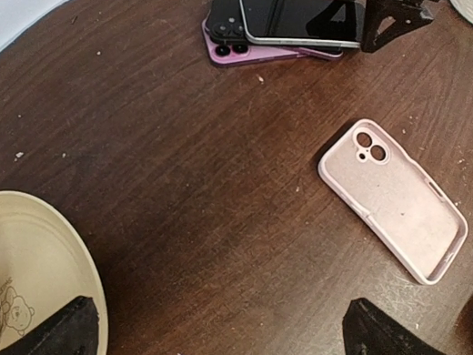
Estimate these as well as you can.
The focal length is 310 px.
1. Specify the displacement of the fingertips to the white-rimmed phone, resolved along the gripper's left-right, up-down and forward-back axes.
53 millimeters right, 99 millimeters up, 244 millimeters forward
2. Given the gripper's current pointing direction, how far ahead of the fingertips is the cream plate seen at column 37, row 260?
99 millimeters
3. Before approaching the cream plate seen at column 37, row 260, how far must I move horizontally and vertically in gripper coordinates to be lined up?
154 millimeters left, 79 millimeters down
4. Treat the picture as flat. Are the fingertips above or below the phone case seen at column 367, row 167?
below
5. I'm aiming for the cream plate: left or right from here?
left
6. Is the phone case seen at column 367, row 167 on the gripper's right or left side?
right
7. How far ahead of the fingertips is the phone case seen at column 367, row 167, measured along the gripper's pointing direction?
161 millimeters
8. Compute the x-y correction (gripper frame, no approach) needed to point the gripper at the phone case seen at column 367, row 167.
128 millimeters right, 21 millimeters down
